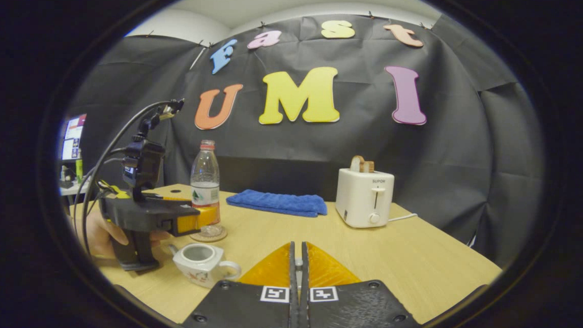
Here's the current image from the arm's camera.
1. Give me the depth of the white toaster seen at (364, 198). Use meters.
approximately 0.393 meters
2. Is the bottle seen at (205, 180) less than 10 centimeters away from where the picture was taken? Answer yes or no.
no
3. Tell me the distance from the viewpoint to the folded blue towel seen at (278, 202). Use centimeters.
approximately 60.6 centimeters
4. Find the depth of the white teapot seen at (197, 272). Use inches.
approximately 5.1 inches
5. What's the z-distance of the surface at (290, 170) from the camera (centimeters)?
approximately 71.9 centimeters
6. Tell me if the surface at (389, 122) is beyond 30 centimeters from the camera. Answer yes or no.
yes
